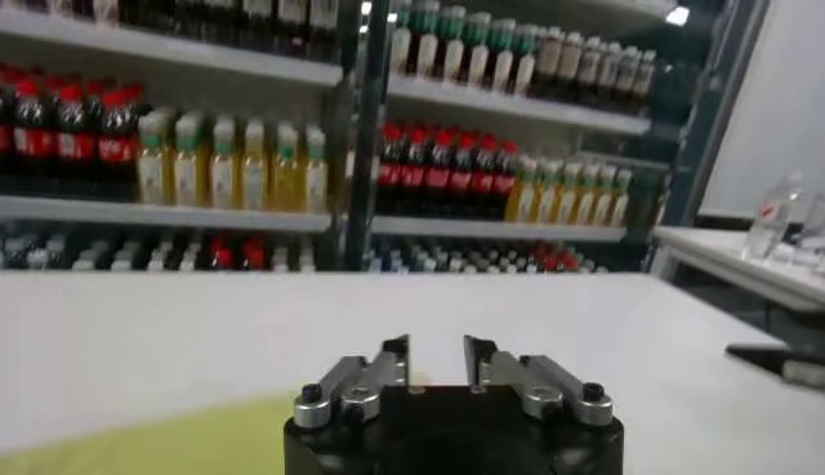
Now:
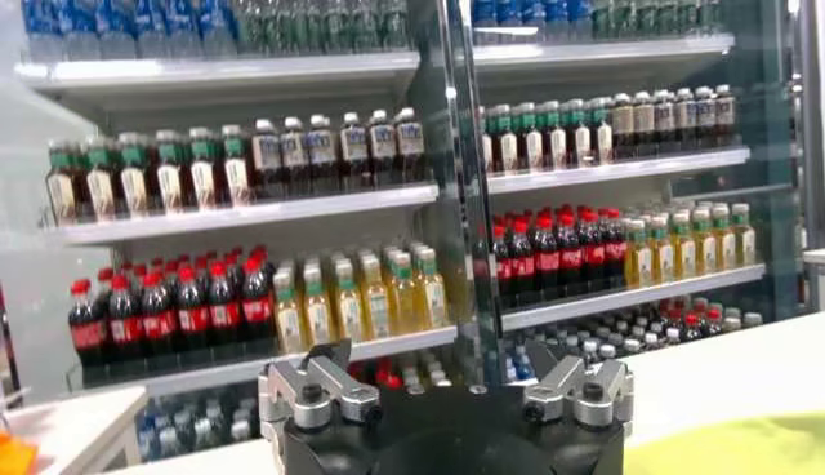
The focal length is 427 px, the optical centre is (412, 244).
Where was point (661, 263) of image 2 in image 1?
[540, 207]
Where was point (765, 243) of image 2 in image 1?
[633, 211]
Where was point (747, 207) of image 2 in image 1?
[630, 174]
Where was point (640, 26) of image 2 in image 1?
out of view
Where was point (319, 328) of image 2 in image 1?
[184, 186]
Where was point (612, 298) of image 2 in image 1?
[488, 227]
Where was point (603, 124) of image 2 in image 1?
[528, 55]
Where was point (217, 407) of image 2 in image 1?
[61, 242]
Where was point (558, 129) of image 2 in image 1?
[482, 47]
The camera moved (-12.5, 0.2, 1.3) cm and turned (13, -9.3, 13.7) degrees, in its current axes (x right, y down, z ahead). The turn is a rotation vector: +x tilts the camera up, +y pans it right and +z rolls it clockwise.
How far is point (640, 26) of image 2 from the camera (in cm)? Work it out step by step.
Same point in image 1: out of view, so can't triangulate
Depth by eye ≈ 123.1 cm
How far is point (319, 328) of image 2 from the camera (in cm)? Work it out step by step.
Same point in image 1: (184, 186)
Lens distortion: small
With the camera's turn undone = (184, 186) rotated by (-13, 9.3, -13.7) degrees = (269, 328)
Parallax in x = 269 − 319 = -50 px
Pixels from centre = 269 − 412 = -143 px
Depth = (focal length × move right − pixels from centre × move ahead) / parallax = (427 × (-12.5) − (-143) × 1.3) / (-50) = (-5337.5 − (-185.9)) / (-50) = -5151.6 / (-50) = 103.0 cm
